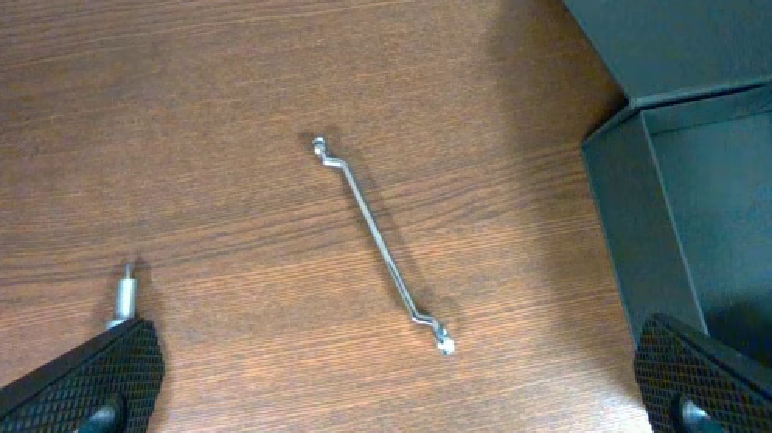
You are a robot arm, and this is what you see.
- L/R of the thin silver wrench w.r.t. gripper: right
- viewer distance to the thin silver wrench: 31.3cm
